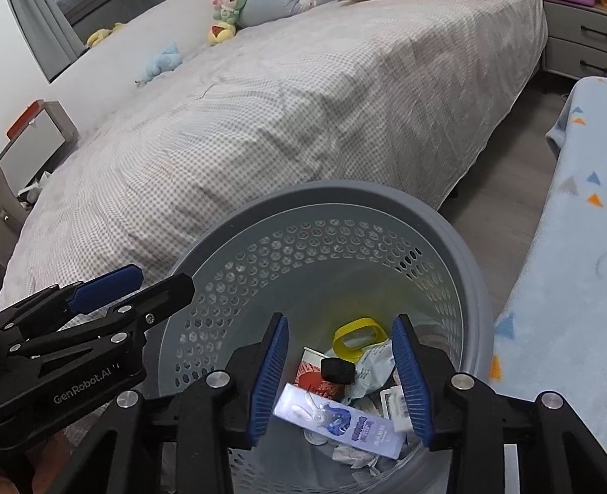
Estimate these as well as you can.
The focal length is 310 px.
From where the picture was taken, the point at (548,245) is about 16.8 centimetres away.
Between the point at (273,428) and the point at (159,320), the more distant from the lens is the point at (273,428).
When the point at (204,290) and the point at (160,129) are compared by camera distance, the farther is the point at (160,129).
Ranking the point at (501,137) and the point at (188,96) by depth, the farther comes out as the point at (501,137).
